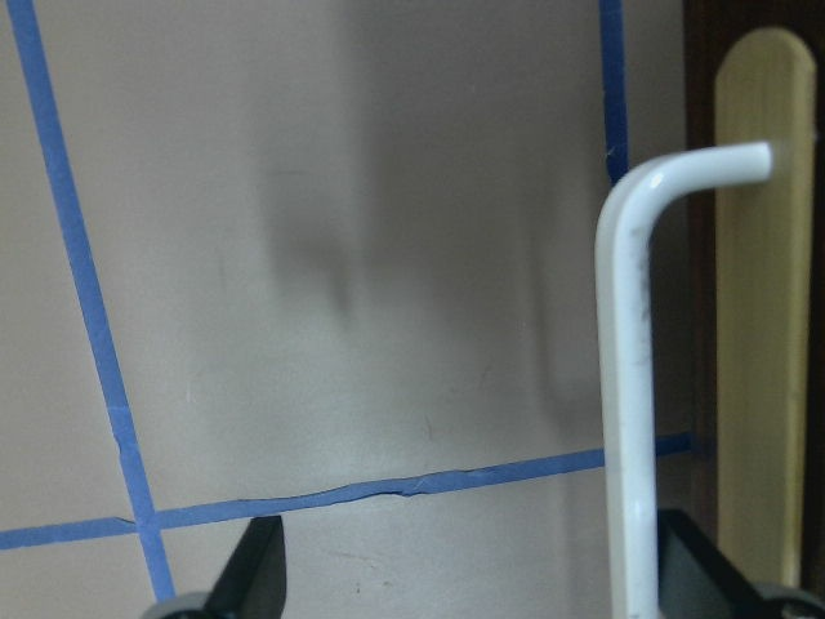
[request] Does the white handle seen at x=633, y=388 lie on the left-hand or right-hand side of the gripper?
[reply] Easy: right.
